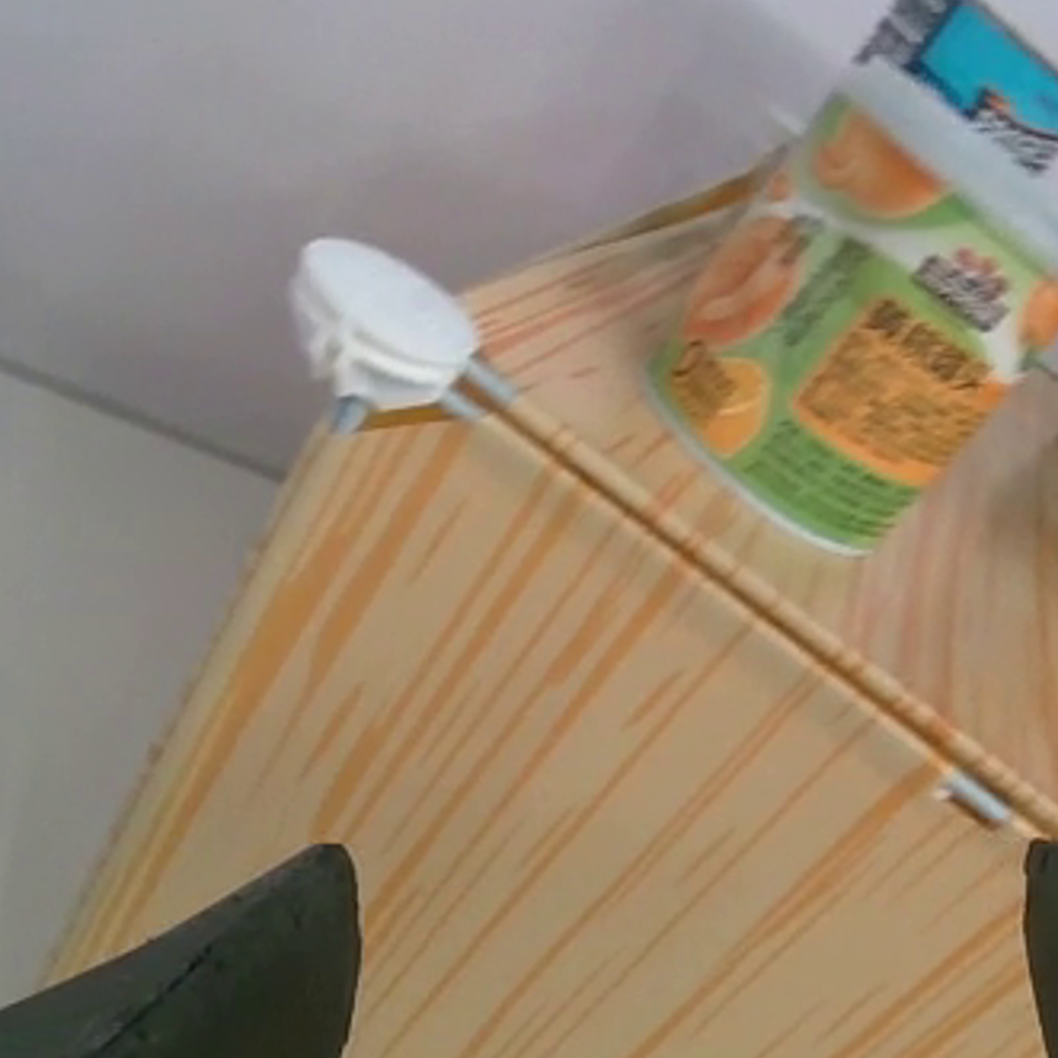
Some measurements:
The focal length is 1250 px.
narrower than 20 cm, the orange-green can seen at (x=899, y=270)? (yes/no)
yes
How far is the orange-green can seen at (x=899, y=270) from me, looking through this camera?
~25.5 cm
